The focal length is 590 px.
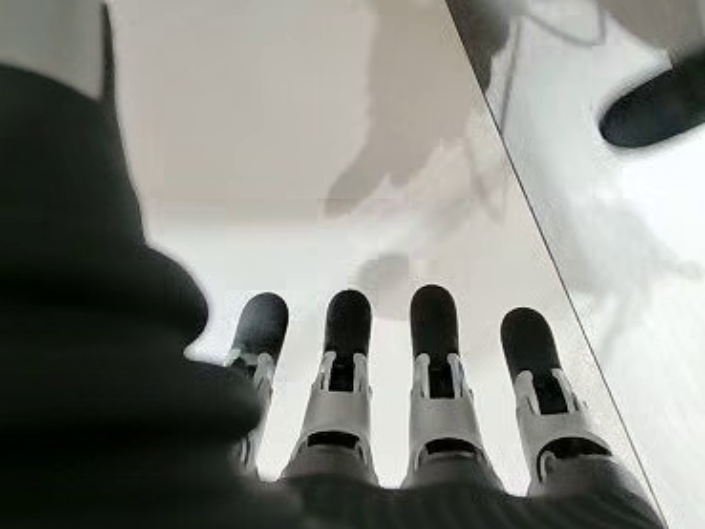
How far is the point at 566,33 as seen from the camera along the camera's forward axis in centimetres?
51.2

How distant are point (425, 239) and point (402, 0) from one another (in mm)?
186

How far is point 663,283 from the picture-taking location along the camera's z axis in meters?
0.558

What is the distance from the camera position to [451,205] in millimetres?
370

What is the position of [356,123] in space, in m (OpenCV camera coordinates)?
(0.002, -0.069, 0.285)

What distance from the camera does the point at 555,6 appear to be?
0.508 meters

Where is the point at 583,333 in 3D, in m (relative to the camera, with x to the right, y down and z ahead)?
(0.227, 0.066, 0.596)

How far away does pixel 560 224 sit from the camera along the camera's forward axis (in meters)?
0.572

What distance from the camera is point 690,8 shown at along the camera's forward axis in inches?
18.65

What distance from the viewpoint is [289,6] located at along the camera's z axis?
262 millimetres

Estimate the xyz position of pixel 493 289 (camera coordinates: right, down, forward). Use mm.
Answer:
(95, 16, 401)

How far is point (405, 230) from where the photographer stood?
303mm

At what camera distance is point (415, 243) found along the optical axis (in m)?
0.308
